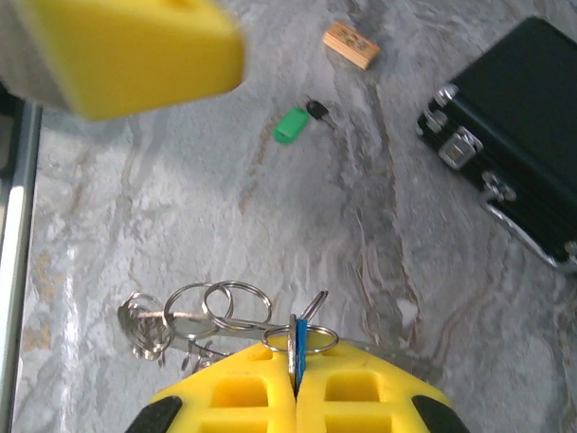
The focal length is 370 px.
Prompt: In the actual world, point [37, 253] is how far from the green key seen at [293, 125] in cm? Just the number.
Response: 24.5

Prompt: In the actual world, point [185, 21] is how far from point [77, 258] in cm? Just the number.
Response: 26.9

Prompt: In the actual world, point [557, 270] is how far from point [115, 109] in cm? Just the number.
Response: 40.6

Prompt: In the actual world, point [43, 162] is how far from point [269, 184] in cm? Just the number.
Response: 19.4

Prompt: Report the depth value at the green key seen at [293, 125]. Report lengths in cm. Just the number.
Response: 36.7

Prompt: Depth check: which is nearer the camera, point [557, 270] or point [115, 109]?
Response: point [115, 109]

Prompt: At what distance from the camera does point [185, 21] appear in cm? Just the number.
Response: 6.8

